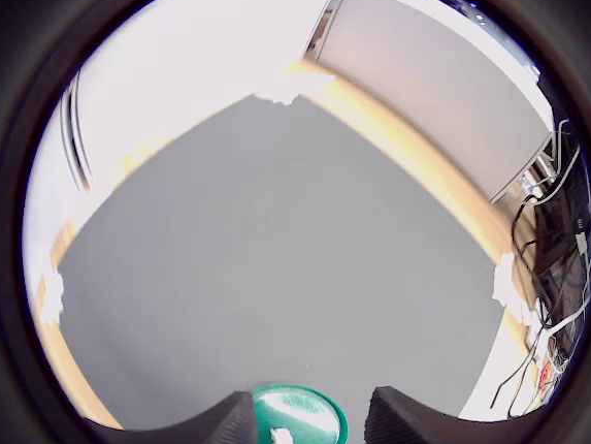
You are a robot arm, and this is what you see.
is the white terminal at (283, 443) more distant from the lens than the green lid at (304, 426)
No
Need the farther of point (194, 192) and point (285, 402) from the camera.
Point (194, 192)
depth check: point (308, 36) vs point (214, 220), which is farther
Point (308, 36)
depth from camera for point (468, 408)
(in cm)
16.7 cm
